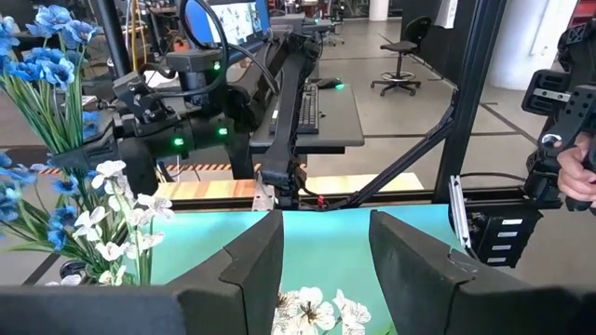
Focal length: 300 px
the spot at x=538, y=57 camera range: 361.8 cm
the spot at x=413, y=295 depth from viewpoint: 7.3 cm
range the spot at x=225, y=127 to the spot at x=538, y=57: 458.1 cm
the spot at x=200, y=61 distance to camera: 35.1 cm
